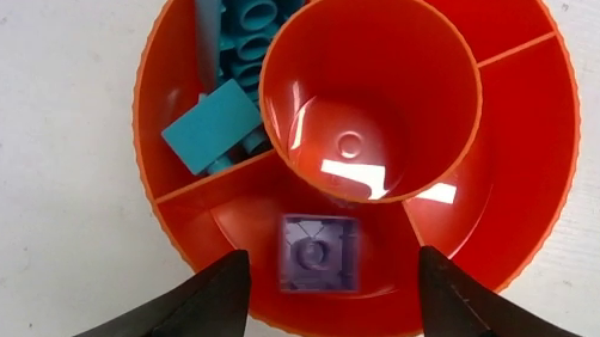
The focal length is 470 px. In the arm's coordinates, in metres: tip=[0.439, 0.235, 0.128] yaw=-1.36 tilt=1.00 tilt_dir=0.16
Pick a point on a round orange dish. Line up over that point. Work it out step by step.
Round orange dish: pixel (489, 214)
Going straight down, the gripper lands at: (330, 257)
Gap right in the picture: about 0.066 m
Gap up in the picture: about 0.017 m
Picture right, in the arm's axes = (cos(yaw), sin(yaw)) = (cos(-1.36), sin(-1.36)) = (0.209, -0.978)
Picture up, in the arm's axes = (-sin(yaw), cos(yaw)) = (0.978, 0.209)
Move = gap right * picture right + gap up * picture up = 0.066 * (0.209, -0.978) + 0.017 * (0.978, 0.209) = (0.030, -0.061) m
New position = tip + move = (0.439, 0.235) + (0.030, -0.061) = (0.469, 0.174) m
Length of the move = sqrt(0.030^2 + (-0.061)^2) = 0.068 m
Lined up before the move (within 0.02 m)? 0.068 >= 0.02, so no
